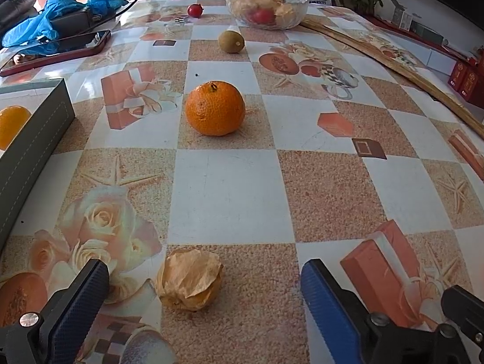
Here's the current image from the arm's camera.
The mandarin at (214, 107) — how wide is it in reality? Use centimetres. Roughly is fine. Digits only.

4

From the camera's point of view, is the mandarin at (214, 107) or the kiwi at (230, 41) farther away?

kiwi

